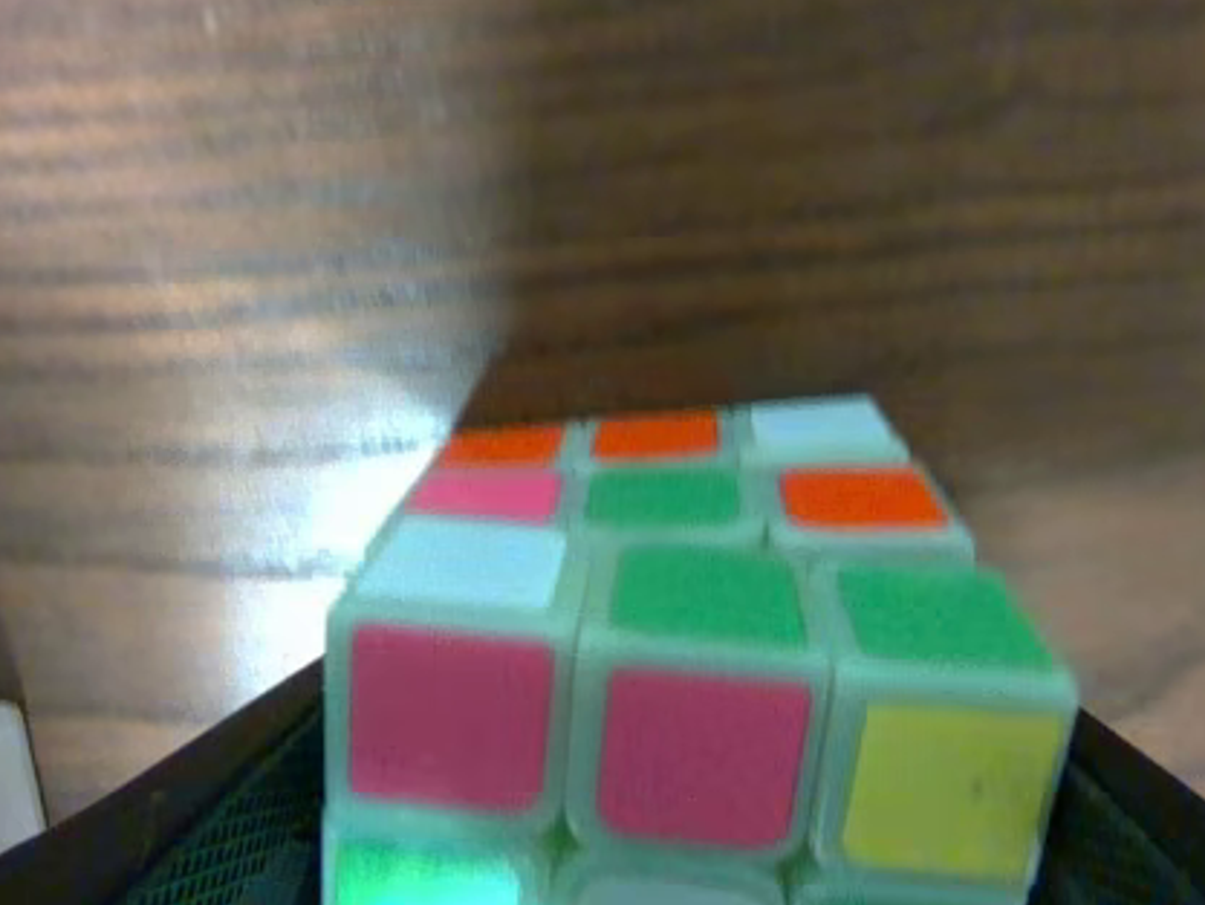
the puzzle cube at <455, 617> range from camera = 0.074 m
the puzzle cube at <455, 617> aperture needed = 0.020 m
